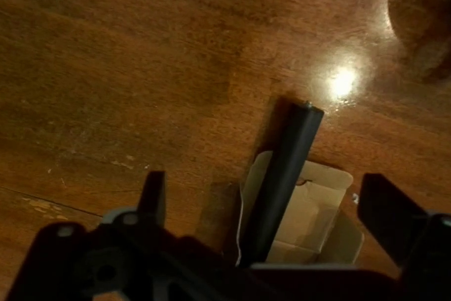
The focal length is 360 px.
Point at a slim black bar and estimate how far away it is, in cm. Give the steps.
Location: (289, 156)
Edge pixels: (263, 180), (292, 191)
Size in the image = √((292 − 263)² + (191 − 180)²) = 31 px
True size ≈ 2.4 cm
Distance from the camera = focal length × true size ÷ size in the image = 360 × 2.4 ÷ 31 = 27.9 cm
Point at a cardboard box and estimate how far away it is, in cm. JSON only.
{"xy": [318, 236], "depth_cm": 32.7}
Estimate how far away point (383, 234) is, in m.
0.140
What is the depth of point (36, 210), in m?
0.336
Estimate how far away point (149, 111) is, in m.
0.301
